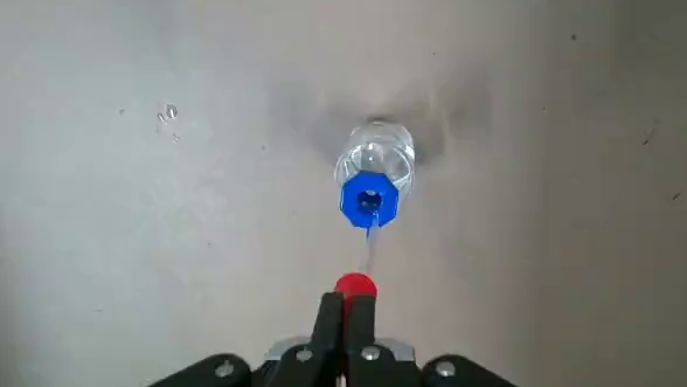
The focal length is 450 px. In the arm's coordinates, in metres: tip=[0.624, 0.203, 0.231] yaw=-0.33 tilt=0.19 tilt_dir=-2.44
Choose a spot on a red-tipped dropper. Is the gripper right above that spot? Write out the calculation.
Red-tipped dropper: pixel (354, 285)
Going straight down, the gripper lands at: (380, 194)
Error right in the image: about 0.001 m
Error up in the image: about 0.011 m, ignoring height (the point only appears below the landing spot because of the viewpoint)
Image right, in the arm's axes = (cos(yaw), sin(yaw)) = (cos(-0.33), sin(-0.33)) = (0.946, -0.324)
Image up, in the arm's axes = (-sin(yaw), cos(yaw)) = (0.324, 0.946)
Move = error right * image right + error up * image up = 0.001 * (0.946, -0.324) + 0.011 * (0.324, 0.946) = (0.005, 0.010) m
Target = tip + move = (0.624, 0.203) + (0.005, 0.010) = (0.629, 0.213) m
Distance to move = sqrt(0.005^2 + 0.010^2) = 0.011 m
Lined up (within 0.02 m)? 0.011 < 0.02, so yes
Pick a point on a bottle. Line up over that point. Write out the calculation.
Bottle: pixel (374, 177)
Going straight down, the gripper lands at: (380, 194)
Error right in the image: about -0.004 m
Error up in the image: about 0.010 m
Image right, in the arm's axes = (cos(yaw), sin(yaw)) = (cos(-0.33), sin(-0.33)) = (0.946, -0.324)
Image up, in the arm's axes = (-sin(yaw), cos(yaw)) = (0.324, 0.946)
Move = error right * image right + error up * image up = -0.004 * (0.946, -0.324) + 0.010 * (0.324, 0.946) = (-0.001, 0.011) m
Target = tip + move = (0.624, 0.203) + (-0.001, 0.011) = (0.623, 0.214) m
Distance to move = sqrt((-0.001)^2 + 0.011^2) = 0.011 m
Lined up before moving (within 0.02 m)? 0.011 < 0.02, so yes
